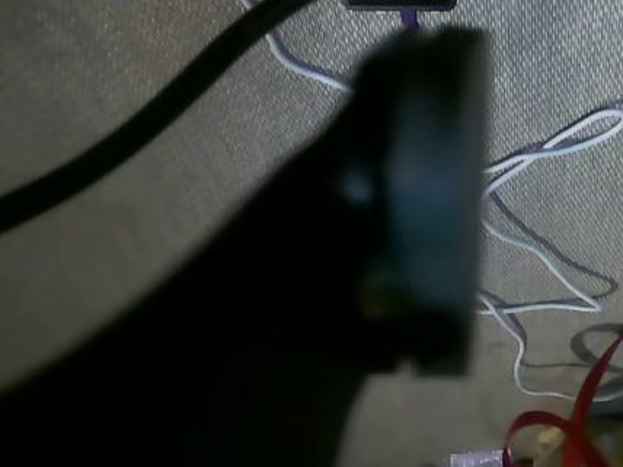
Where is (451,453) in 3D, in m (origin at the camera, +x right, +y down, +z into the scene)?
(0.239, 0.373, 1.384)

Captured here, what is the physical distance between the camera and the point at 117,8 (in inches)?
30.69

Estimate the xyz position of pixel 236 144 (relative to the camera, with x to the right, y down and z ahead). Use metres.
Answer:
(-0.073, -0.095, 0.898)

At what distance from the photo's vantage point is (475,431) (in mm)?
1313

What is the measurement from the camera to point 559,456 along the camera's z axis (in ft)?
3.588

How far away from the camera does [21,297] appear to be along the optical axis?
1.188 meters

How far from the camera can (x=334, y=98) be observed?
2.688 feet

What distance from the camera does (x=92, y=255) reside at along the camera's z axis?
43.10 inches

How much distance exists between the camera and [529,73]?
753mm

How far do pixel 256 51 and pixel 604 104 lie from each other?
343 mm

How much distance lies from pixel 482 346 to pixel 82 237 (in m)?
0.525

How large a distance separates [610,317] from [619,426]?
0.690 feet

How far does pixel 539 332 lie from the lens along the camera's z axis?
1.094m

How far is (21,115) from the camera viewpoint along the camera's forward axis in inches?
35.94

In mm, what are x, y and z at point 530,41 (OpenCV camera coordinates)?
(202, -181, 724)

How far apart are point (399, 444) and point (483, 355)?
30.6cm

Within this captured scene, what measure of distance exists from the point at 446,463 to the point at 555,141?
775mm
